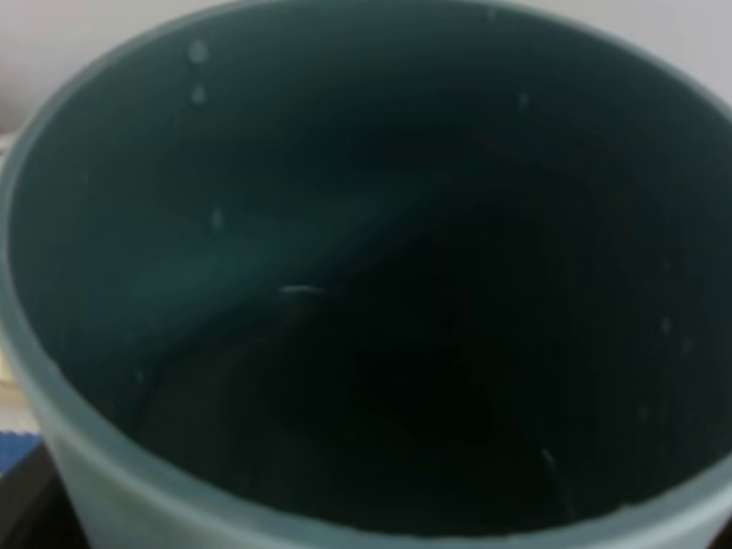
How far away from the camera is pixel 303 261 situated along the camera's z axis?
0.134m

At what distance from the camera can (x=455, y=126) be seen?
113 millimetres

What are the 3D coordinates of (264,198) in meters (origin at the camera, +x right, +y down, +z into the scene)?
(-0.015, -0.011, 0.119)

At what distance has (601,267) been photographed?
110mm

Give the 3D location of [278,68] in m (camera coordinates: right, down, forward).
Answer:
(-0.011, -0.025, 0.101)

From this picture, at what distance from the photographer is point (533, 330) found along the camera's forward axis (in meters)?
0.128

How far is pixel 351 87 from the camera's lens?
0.351 feet

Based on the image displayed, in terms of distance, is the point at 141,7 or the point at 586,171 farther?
the point at 141,7

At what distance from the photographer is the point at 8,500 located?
3.42 inches

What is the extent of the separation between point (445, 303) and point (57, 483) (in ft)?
0.227

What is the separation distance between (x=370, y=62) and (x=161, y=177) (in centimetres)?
3.0

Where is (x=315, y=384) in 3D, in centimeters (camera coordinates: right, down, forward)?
(-0.9, 1.9, 14.4)

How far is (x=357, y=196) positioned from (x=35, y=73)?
0.984ft

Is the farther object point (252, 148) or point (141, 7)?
point (141, 7)

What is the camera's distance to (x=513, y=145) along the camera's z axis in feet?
0.367

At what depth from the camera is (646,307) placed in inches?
4.09

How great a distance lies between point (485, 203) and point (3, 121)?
341 mm

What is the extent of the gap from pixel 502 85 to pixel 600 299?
32 mm

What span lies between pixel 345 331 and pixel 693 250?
65 mm

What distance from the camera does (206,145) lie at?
0.104m
